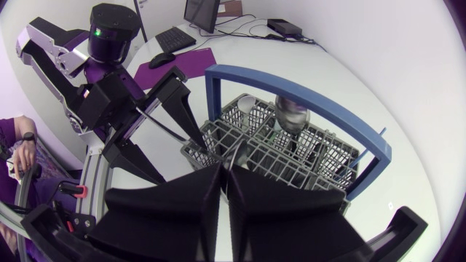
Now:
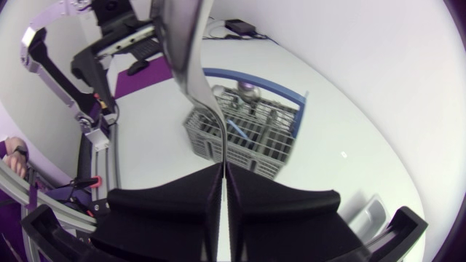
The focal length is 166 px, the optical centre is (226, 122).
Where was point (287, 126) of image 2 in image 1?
[342, 179]
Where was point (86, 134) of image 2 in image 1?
[78, 134]
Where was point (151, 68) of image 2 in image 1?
[176, 62]
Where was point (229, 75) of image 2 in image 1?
[268, 84]
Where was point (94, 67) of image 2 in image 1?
moved
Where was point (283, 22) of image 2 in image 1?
[334, 27]
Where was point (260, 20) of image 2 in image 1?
[307, 22]
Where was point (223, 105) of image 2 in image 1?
[250, 128]
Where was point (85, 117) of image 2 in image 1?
[74, 116]
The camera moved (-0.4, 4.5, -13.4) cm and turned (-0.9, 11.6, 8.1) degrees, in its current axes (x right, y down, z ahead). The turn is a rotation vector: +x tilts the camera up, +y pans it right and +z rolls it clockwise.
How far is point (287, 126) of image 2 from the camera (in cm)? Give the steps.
In image 1: (342, 179)
Lens distortion: too large to triangulate
Estimated depth ≈ 32.8 cm
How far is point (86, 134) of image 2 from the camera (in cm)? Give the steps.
In image 1: (78, 134)
Lens distortion: too large to triangulate
Estimated depth ≈ 34.1 cm
